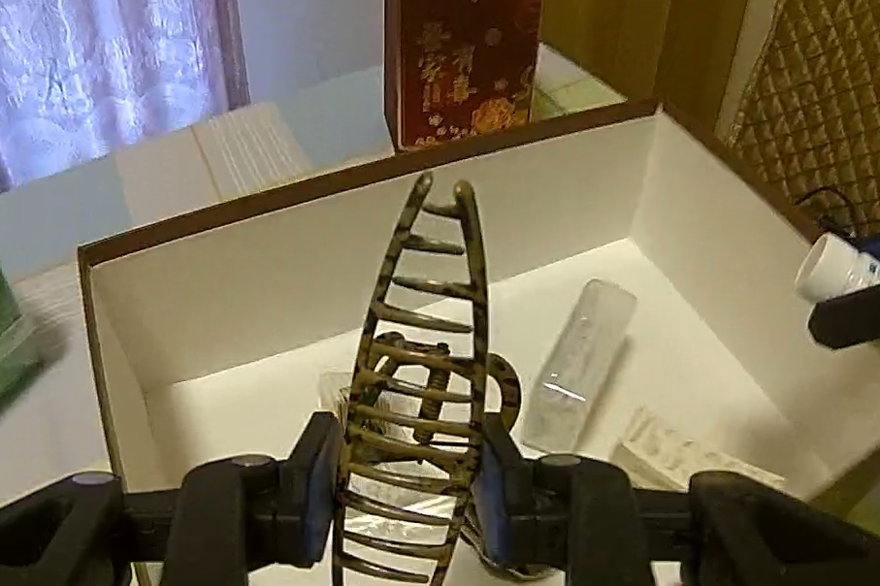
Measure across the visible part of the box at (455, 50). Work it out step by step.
Actual size ≈ 10.9 cm
Edge pixels: (384, 50), (537, 50)
Apparent size = 537 - 384 = 153 px
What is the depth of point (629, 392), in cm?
39.4
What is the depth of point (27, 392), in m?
0.39
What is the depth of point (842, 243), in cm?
21.7
